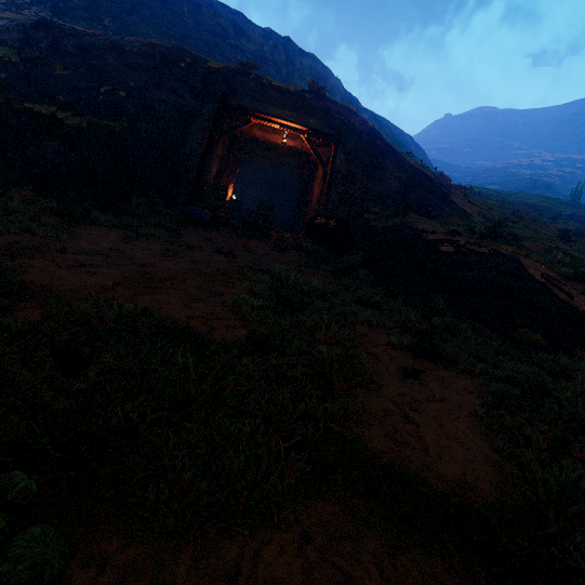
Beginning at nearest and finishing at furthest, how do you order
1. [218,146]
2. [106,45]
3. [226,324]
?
[226,324]
[218,146]
[106,45]

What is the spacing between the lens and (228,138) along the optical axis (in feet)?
52.7

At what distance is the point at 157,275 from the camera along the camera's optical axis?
6.14 m

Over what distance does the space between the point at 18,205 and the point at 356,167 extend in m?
13.6

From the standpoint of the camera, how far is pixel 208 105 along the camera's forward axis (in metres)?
16.3

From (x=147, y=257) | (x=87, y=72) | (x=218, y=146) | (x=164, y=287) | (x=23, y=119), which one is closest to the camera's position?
(x=164, y=287)

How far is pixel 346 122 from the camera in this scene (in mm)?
18080

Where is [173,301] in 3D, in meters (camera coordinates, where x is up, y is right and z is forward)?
(-0.11, -1.73, 5.10)

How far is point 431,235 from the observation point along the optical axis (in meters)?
11.5

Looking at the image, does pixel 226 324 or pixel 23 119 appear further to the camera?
pixel 23 119

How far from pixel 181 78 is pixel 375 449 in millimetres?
19204

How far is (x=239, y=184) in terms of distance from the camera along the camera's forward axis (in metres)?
28.6

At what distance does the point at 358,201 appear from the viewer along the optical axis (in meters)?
16.1

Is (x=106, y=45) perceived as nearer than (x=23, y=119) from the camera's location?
No

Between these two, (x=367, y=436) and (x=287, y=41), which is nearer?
(x=367, y=436)

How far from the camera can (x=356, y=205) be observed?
52.3 ft

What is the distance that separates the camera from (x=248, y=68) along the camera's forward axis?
19.3 m

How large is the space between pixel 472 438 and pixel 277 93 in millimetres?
19503

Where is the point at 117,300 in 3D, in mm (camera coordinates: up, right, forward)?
(-82, -2142, 4308)

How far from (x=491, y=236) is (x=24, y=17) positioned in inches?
1247

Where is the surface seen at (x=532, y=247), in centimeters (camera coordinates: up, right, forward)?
(183, 952, 1339)

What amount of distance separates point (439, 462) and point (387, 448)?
17.0 inches

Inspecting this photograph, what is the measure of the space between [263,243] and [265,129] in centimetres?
660
